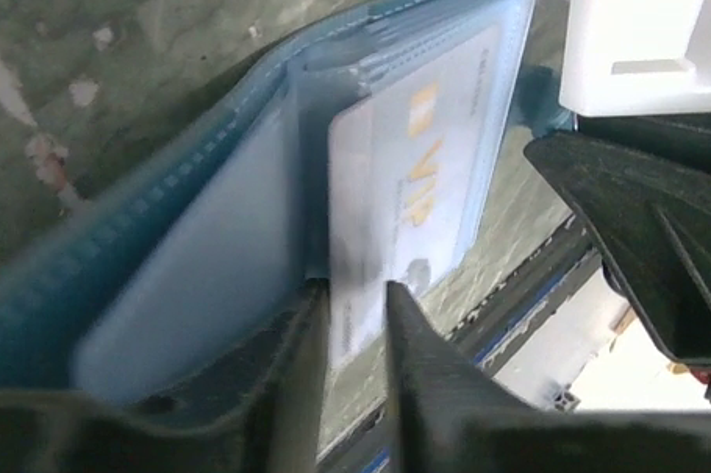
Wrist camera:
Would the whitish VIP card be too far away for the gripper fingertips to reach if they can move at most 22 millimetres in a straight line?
yes

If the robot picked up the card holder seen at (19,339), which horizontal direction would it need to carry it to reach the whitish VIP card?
right

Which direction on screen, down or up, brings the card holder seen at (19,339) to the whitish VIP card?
up

